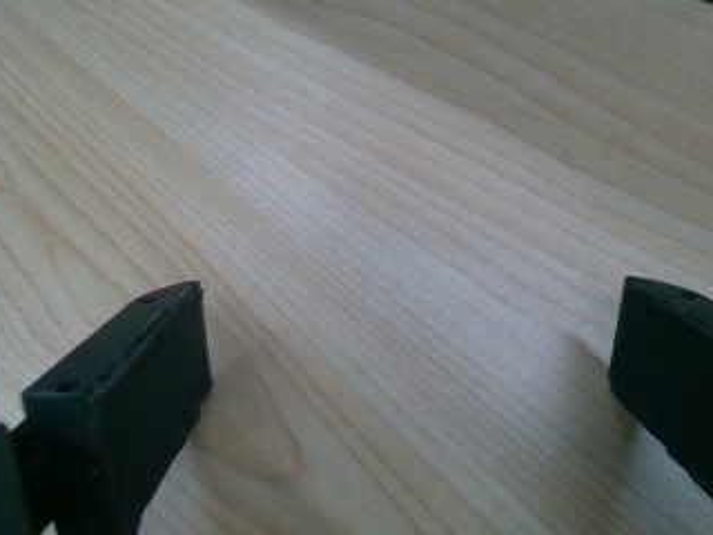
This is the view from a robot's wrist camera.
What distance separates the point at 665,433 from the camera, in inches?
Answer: 2.9 inches
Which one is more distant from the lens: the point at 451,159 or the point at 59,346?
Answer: the point at 451,159
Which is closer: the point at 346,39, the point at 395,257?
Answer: the point at 395,257
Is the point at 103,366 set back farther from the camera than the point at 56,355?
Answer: no
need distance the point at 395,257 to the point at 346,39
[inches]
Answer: 3.1 inches
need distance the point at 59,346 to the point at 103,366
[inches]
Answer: 2.1 inches
